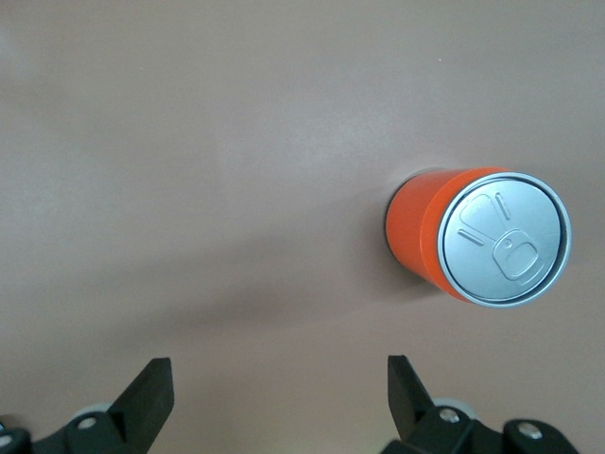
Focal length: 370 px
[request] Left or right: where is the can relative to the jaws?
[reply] right
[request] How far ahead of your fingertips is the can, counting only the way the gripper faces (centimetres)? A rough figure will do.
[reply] 28 centimeters
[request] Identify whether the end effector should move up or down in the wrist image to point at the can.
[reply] up
